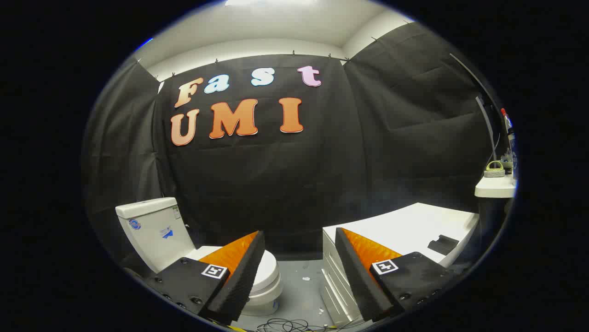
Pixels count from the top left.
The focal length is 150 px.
The point at <316, 166> closer than 65 cm to the lens? Yes or no?
=> No.
Which of the point at <361, 170> and the point at <381, 135> is at the greater distance from the camera?
=> The point at <361, 170>.
How far from the camera would you say the point at <335, 71> is?
=> 119.2 cm.
